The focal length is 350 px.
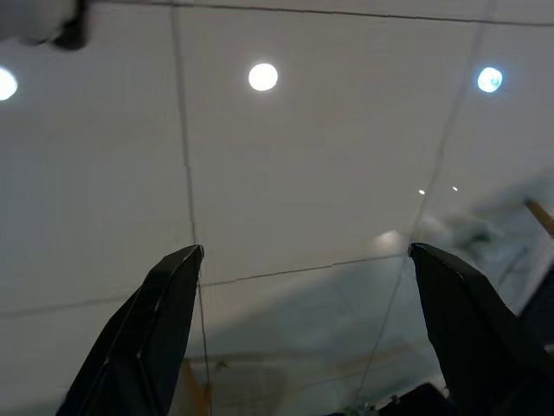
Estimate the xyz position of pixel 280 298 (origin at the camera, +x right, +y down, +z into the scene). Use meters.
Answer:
(0.008, 0.240, 0.896)

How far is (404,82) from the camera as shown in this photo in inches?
29.23

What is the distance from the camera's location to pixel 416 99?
0.759 metres

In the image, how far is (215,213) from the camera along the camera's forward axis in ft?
2.462

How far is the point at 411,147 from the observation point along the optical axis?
0.798m

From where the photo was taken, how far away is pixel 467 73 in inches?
29.87

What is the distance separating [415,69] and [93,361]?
0.809 m

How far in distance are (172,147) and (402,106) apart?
1.602 feet

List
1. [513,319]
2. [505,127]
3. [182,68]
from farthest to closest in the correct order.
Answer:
[505,127] > [182,68] > [513,319]

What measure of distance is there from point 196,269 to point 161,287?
0.092ft

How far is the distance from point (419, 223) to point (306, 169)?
0.352 m

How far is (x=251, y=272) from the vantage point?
0.836 m

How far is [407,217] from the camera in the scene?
0.882 m

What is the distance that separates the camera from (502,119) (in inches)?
32.19

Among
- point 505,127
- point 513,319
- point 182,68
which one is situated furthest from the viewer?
point 505,127

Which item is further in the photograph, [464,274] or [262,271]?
[262,271]

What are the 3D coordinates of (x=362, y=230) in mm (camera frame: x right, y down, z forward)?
(209, 63, 863)

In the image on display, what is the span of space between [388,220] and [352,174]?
0.169 meters

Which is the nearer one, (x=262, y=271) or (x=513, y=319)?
(x=513, y=319)

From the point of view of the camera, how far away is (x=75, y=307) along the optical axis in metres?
0.791

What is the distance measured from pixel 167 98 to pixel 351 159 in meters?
0.402

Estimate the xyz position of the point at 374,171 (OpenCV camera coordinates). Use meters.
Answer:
(0.222, -0.075, 0.801)

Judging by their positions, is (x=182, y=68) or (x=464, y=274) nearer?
(x=464, y=274)
